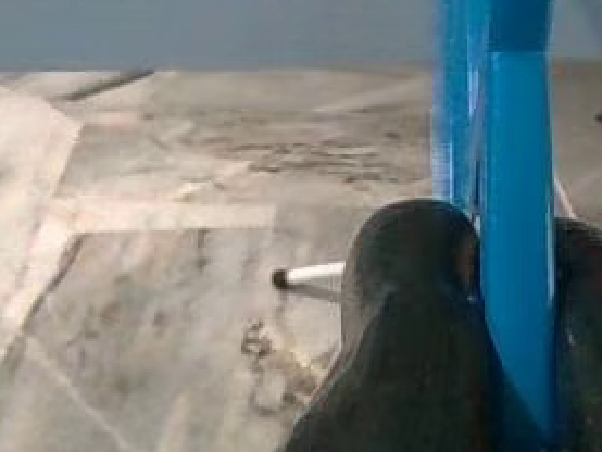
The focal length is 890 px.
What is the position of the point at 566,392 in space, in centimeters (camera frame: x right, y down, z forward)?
(2.0, 1.3, 6.6)

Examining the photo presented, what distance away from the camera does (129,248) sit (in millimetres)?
1363

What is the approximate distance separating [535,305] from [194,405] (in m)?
1.066

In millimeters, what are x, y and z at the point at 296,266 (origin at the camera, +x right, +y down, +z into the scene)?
(-3, 58, 1296)

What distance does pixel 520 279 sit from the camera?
0.234ft

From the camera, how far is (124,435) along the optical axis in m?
1.081

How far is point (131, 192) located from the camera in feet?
4.876

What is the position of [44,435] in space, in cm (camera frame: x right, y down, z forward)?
(-29.3, 24.4, 109.3)

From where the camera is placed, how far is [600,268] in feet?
0.251

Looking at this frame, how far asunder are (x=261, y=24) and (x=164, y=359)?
897mm

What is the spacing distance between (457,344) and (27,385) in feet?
3.802

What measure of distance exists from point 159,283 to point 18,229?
0.911 ft

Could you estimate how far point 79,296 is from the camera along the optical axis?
1285 millimetres

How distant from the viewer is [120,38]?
327 millimetres

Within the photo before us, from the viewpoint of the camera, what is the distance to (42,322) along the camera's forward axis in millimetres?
1250

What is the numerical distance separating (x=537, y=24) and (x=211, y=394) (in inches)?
42.01

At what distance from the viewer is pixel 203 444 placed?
1.058 metres
